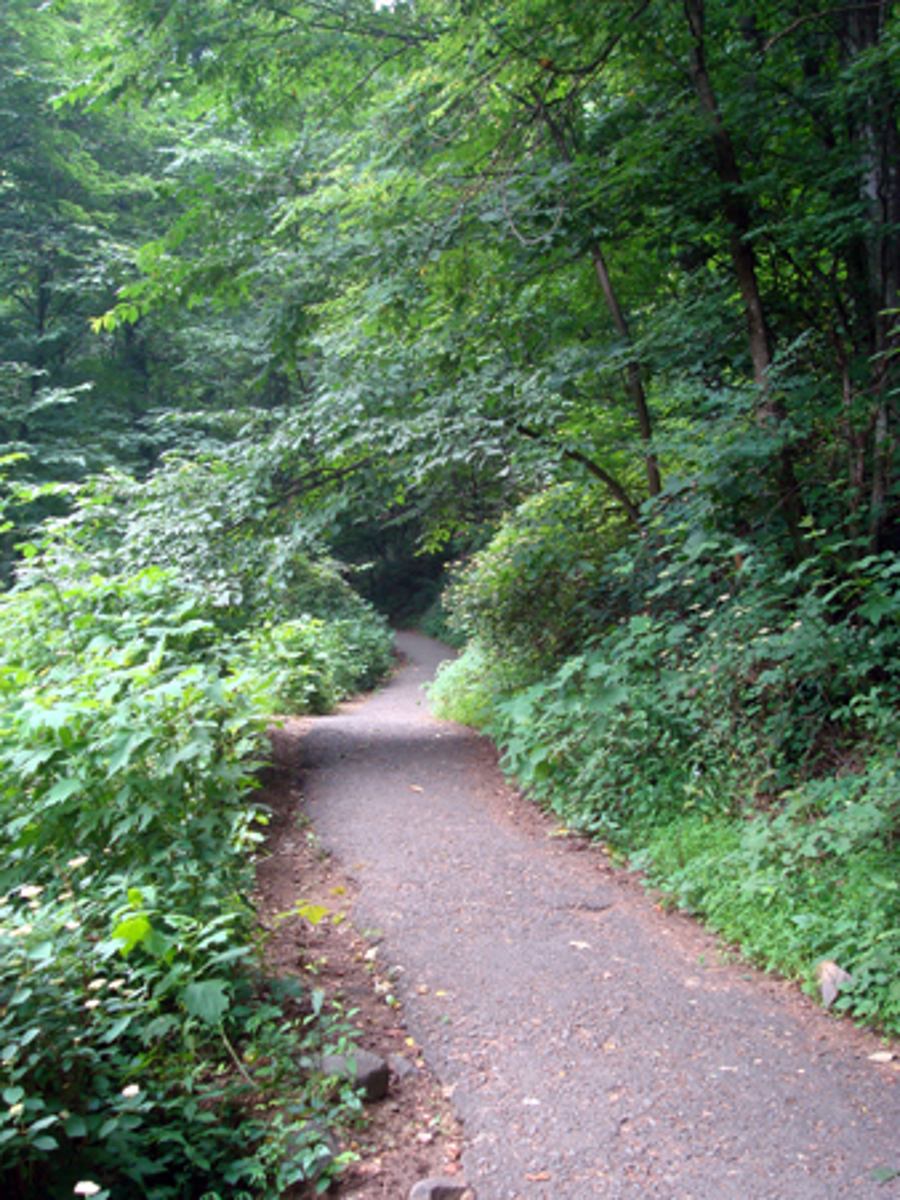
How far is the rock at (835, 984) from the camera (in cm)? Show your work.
Edge pixels: (828, 960), (828, 1009)
Actual size ≈ 20.7 cm
Size in the image = 1009 - 960 = 49 px
Focal length ≈ 790 px
Depth = focal length · actual size / size in the image = 790 · 20.7 / 49 = 333.7 cm
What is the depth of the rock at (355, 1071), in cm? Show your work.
Edge pixels: (324, 1054), (387, 1094)
Actual size ≈ 26.5 cm
Size in the image = √((387 - 324)² + (1094 - 1054)²) = 75 px
Depth = focal length · actual size / size in the image = 790 · 26.5 / 75 = 279.1 cm
